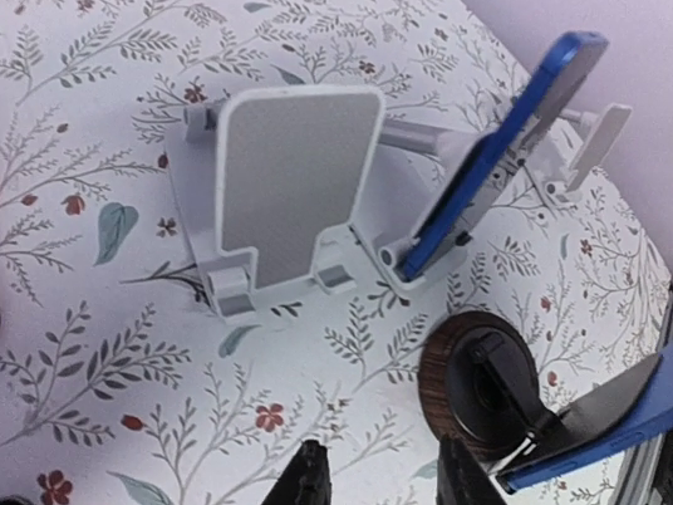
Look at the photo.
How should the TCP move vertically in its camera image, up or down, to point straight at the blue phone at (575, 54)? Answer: Up
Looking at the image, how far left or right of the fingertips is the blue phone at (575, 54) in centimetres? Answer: Right: 6.4cm
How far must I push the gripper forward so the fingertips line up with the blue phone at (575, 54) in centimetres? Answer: 7.7cm
